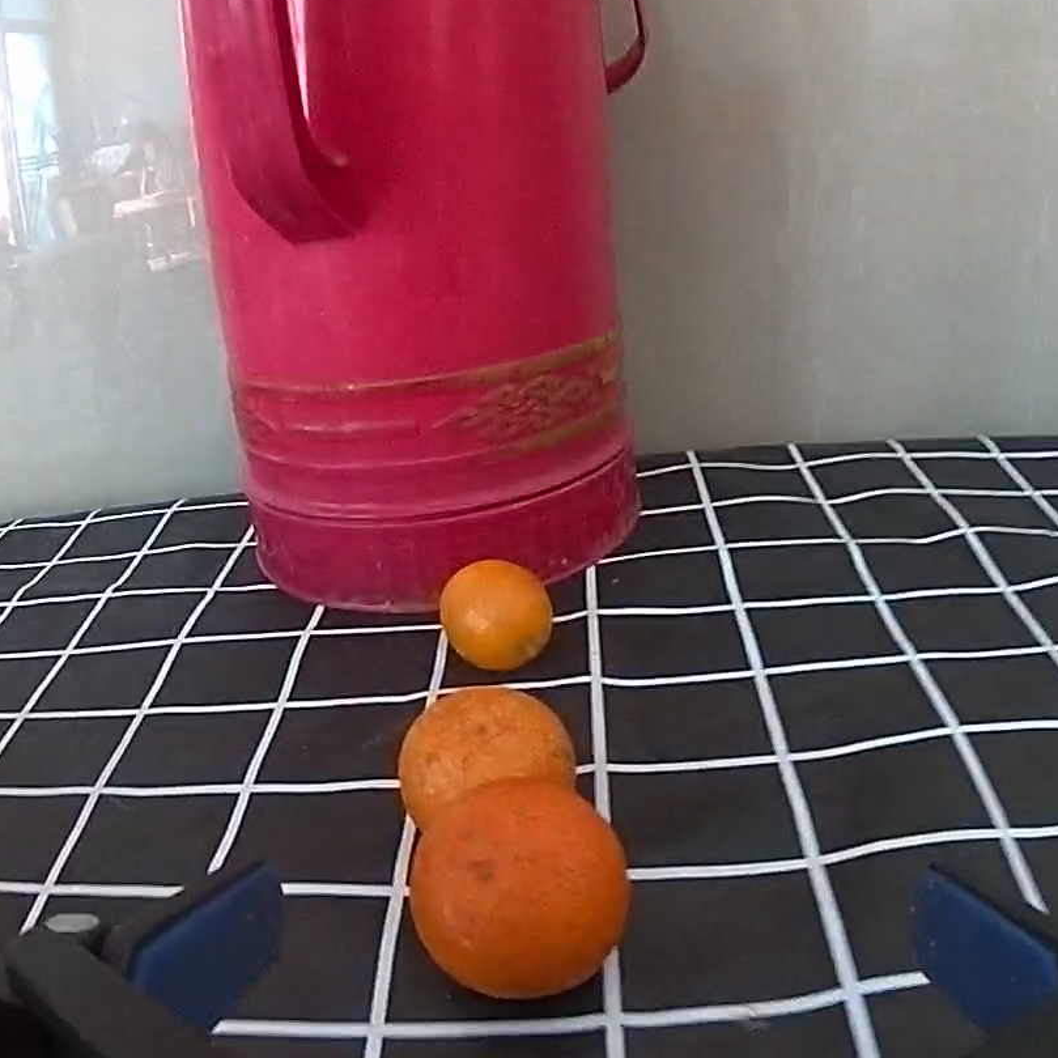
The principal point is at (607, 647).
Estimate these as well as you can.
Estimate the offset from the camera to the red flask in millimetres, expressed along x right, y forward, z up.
(-54, 232, 154)
